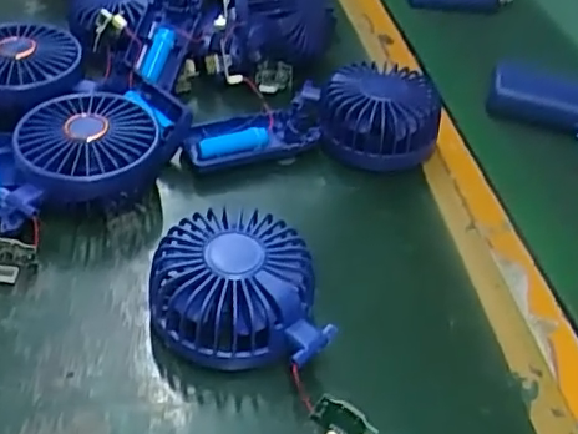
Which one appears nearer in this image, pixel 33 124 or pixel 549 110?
pixel 33 124

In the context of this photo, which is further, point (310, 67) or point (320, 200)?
point (310, 67)

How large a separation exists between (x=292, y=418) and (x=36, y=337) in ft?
0.45

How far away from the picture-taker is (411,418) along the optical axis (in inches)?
13.83

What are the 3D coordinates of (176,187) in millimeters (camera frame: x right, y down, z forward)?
(-77, -20, 481)

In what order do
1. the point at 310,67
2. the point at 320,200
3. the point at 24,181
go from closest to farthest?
the point at 24,181 → the point at 320,200 → the point at 310,67

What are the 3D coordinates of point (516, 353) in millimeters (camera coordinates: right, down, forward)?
(123, 74, 388)

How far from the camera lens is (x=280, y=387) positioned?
0.36 meters

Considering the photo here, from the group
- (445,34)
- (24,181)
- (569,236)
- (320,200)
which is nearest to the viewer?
(24,181)

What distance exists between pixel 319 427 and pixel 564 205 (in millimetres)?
368

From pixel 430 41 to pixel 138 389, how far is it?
3.341 feet

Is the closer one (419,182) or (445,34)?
(419,182)

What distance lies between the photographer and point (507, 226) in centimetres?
46.7

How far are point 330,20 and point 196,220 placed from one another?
28.5cm

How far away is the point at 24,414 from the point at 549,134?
451 mm

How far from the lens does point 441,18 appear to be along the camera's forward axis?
3.752ft

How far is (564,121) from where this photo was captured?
1.875 feet

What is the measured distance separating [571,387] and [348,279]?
5.27 inches

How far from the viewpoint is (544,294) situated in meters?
0.42

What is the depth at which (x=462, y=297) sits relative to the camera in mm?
412

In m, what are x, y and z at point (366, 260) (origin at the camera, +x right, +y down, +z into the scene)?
(0.048, 0.027, 0.441)

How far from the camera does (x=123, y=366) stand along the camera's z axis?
0.36 m

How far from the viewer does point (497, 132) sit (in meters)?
0.60
